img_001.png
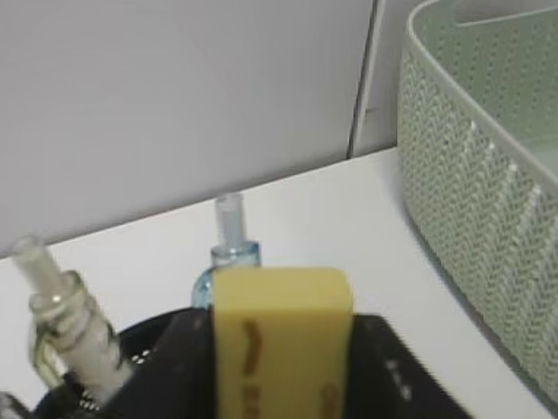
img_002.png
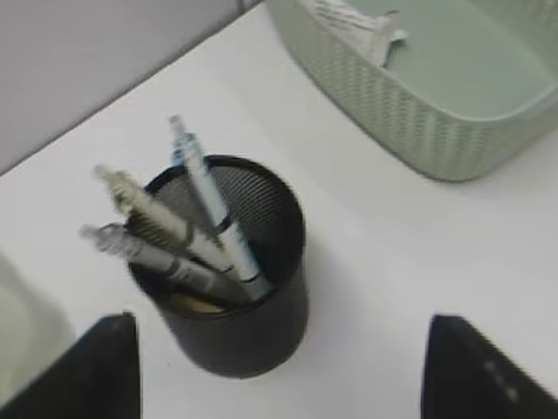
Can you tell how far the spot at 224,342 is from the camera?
33.9 centimetres.
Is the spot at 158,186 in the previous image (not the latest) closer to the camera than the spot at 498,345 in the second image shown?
Yes.
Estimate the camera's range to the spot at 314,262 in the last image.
42.1 centimetres.
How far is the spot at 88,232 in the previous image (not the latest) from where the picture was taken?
31.3 centimetres.
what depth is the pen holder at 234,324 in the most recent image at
32.1 centimetres.
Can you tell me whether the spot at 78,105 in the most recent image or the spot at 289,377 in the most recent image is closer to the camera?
The spot at 289,377 in the most recent image.
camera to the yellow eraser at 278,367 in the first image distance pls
10.8 centimetres.
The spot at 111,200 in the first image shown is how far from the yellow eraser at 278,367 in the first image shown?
21.4 centimetres.
